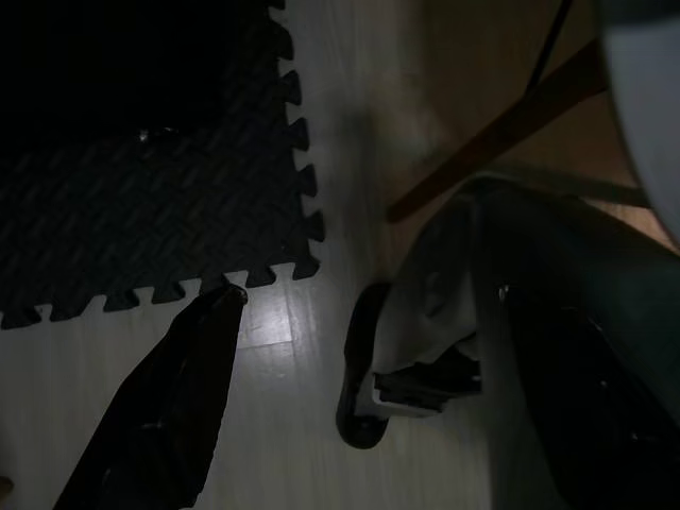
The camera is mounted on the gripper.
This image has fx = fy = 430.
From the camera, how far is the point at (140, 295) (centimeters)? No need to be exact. 56 centimeters
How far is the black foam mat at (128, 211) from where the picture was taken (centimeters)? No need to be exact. 53 centimeters
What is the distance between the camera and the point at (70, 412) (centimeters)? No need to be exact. 57 centimeters
